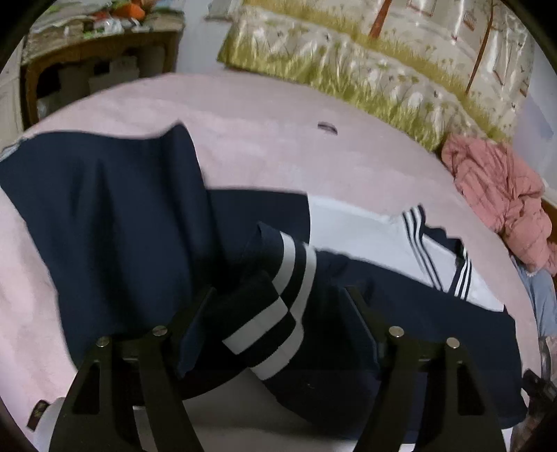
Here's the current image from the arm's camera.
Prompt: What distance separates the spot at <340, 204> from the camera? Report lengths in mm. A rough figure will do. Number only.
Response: 249

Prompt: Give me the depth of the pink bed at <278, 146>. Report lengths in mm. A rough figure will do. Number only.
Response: 311

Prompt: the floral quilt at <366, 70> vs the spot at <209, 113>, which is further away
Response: floral quilt at <366, 70>

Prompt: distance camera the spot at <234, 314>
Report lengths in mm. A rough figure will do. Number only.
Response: 87

